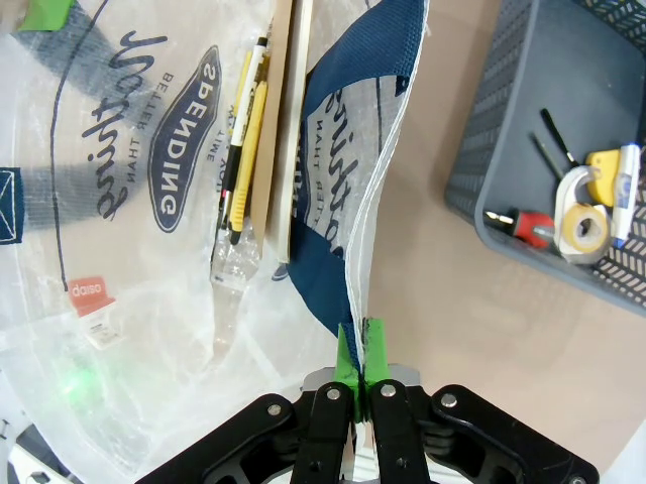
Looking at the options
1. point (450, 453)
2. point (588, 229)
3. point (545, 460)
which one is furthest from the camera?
point (588, 229)

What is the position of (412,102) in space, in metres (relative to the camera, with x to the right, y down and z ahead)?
(0.088, -0.146, 0.337)

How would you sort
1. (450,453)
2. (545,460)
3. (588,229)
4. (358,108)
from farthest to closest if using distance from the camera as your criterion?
(588,229)
(358,108)
(450,453)
(545,460)

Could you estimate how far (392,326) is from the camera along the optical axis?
38.8 centimetres

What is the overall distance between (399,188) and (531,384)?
317 mm

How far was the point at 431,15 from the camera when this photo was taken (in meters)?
0.32

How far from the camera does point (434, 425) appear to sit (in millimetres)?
89

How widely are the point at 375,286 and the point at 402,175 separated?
0.12 meters

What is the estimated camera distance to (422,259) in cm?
37.1

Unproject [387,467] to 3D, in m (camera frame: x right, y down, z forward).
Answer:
(0.014, 0.048, 0.070)

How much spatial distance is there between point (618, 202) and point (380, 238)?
264 mm

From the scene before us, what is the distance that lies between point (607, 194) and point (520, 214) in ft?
0.37

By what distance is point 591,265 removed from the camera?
0.33 m

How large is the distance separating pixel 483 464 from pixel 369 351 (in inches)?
2.15

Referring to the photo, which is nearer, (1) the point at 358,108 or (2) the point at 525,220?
(1) the point at 358,108

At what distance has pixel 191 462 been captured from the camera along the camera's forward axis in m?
0.07

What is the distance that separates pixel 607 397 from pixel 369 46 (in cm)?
60.7

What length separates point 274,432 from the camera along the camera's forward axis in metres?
0.09

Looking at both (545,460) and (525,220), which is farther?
(525,220)

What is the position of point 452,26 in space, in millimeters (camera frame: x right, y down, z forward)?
(135, -233, 317)

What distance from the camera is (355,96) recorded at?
0.426 feet

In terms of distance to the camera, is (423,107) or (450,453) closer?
(450,453)

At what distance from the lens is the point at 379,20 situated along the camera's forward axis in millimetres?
113
